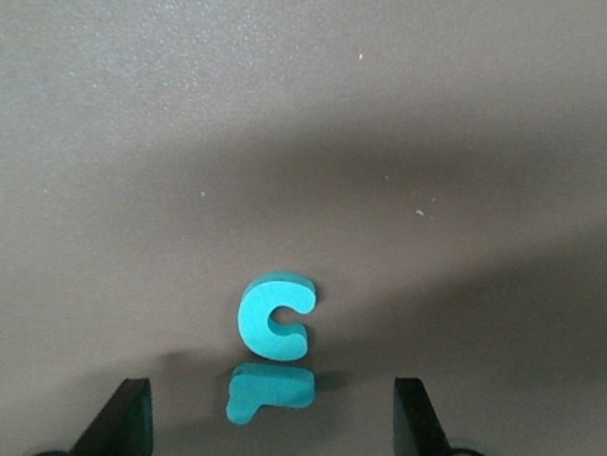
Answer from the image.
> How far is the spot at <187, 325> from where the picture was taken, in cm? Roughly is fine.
It's 18 centimetres away.
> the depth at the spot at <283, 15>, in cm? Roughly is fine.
Somewhere near 15 centimetres.
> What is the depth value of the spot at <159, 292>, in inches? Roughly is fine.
The depth is 7 inches.
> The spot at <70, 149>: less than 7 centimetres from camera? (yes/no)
no
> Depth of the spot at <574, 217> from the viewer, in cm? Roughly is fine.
It's roughly 17 centimetres from the lens.
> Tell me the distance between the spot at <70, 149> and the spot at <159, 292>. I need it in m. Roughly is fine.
Looks like 0.05 metres.
